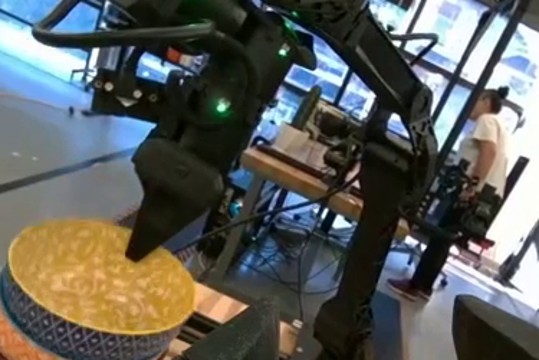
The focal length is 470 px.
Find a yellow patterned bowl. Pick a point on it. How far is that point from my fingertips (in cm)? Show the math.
Where the fingertips would meet: pixel (368, 318), depth ~ 11.0 cm
Yellow patterned bowl: pixel (98, 306), depth ~ 34.3 cm
Forward = object depth - fingertip depth = 34.3 - 11.0 = 23.3 cm
Right of the fingertips ~ -17.9 cm
Down from the fingertips ~ 3.2 cm
Total distance = sqrt(forward**2 + right**2 + down**2) = sqrt(23.3**2 + (-17.9)**2 + 3.2**2) = 29.6 cm
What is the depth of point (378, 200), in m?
0.583
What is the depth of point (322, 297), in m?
2.872
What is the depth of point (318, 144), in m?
2.198
